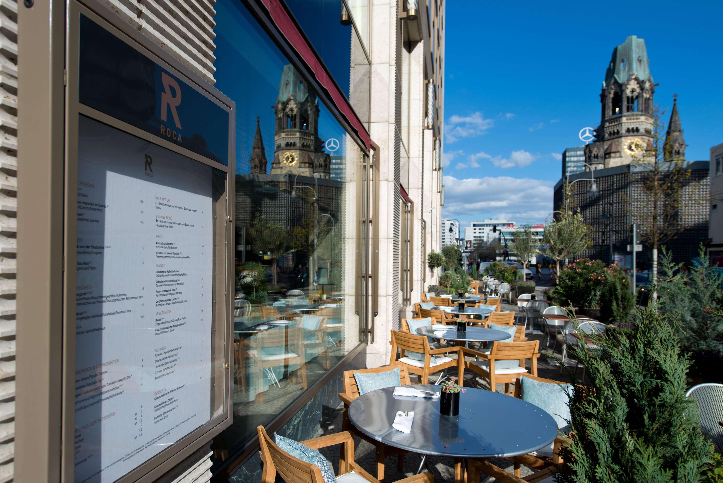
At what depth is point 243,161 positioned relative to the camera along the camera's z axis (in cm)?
274

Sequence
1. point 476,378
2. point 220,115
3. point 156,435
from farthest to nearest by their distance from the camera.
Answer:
1. point 476,378
2. point 220,115
3. point 156,435

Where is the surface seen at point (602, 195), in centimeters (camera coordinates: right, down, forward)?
(3705, -712, 6544)

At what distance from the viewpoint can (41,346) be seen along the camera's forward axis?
1057 millimetres

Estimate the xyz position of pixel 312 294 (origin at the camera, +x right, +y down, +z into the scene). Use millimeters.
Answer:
(-509, 555, 4430)

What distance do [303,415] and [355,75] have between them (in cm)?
494

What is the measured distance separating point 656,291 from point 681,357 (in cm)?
547

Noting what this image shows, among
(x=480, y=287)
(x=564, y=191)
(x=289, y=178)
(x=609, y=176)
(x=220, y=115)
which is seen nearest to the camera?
(x=220, y=115)

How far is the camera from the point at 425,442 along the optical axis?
2.59m

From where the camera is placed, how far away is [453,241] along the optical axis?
173 ft

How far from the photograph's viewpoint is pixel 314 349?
448 centimetres

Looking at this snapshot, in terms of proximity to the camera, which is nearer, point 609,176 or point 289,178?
point 289,178

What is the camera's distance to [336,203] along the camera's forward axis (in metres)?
5.44

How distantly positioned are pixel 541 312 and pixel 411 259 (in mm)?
4197

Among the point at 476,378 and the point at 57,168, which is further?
the point at 476,378

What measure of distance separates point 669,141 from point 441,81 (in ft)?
46.5

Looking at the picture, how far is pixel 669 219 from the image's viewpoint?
618 inches

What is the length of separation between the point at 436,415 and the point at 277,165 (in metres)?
2.23

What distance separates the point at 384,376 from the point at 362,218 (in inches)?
125

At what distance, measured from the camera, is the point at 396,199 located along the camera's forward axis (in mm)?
8414

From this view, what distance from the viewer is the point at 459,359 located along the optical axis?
551 cm

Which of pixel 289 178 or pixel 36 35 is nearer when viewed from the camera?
pixel 36 35

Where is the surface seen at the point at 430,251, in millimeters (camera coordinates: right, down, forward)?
(3233, 457, 20109)
